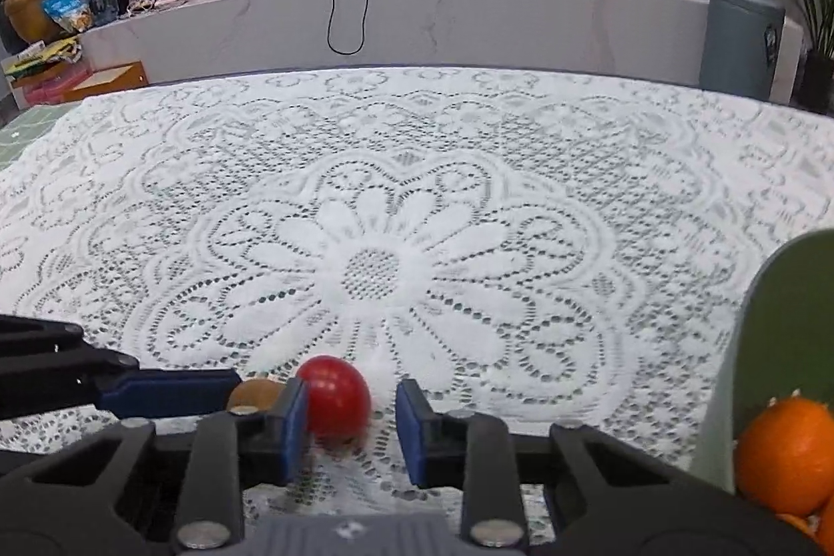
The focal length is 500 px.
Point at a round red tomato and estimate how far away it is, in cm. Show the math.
Position in the image: (338, 396)
Endpoints: (327, 355), (344, 438)
Size in pixels = sqrt((344 - 327)**2 + (438 - 355)**2) = 85 px
Real size ~ 3.1 cm
Depth = focal length * real size / size in pixels = 500 * 3.1 / 85 = 18.2 cm
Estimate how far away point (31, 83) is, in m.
1.79
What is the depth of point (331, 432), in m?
0.17
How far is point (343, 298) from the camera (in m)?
0.24
